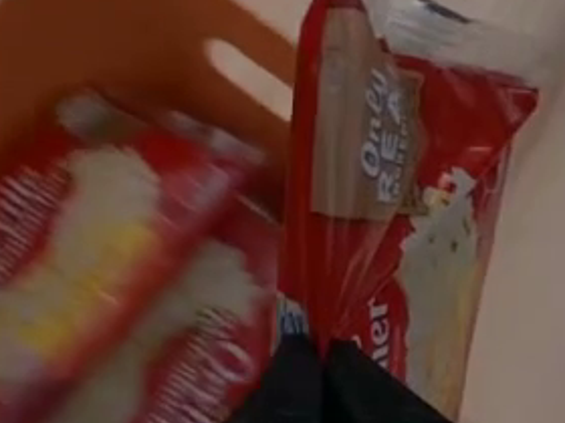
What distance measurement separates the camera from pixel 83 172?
27.2 cm

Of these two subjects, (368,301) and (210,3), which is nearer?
(368,301)

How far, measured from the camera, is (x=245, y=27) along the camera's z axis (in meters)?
0.27

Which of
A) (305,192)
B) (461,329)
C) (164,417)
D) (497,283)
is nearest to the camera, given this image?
(305,192)

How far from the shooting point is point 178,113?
29.5 centimetres

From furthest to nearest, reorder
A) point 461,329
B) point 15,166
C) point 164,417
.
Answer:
point 15,166 > point 164,417 > point 461,329

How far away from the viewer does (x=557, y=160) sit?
41.1 cm

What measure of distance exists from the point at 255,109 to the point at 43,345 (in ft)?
0.45

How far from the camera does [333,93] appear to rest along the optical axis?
0.11 metres

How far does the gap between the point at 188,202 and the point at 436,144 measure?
5.66 inches

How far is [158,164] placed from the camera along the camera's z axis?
0.27 metres

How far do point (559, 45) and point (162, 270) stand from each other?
0.33 meters

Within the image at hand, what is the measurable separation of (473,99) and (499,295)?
0.25 m

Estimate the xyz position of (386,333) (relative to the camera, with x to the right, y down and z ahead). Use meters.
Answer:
(0.020, 0.023, 0.123)

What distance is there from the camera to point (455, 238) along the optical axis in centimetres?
14.0

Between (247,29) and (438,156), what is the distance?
151 mm

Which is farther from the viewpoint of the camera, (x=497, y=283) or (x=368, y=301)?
(x=497, y=283)

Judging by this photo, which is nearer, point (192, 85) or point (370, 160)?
point (370, 160)

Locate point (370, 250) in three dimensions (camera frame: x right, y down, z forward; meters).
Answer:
(0.015, 0.007, 0.116)

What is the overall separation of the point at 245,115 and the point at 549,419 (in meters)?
0.23

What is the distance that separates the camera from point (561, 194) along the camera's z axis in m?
0.40

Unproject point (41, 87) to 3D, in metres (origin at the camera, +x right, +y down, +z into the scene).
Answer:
(-0.104, -0.053, 0.284)

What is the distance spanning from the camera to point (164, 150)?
27.7 cm
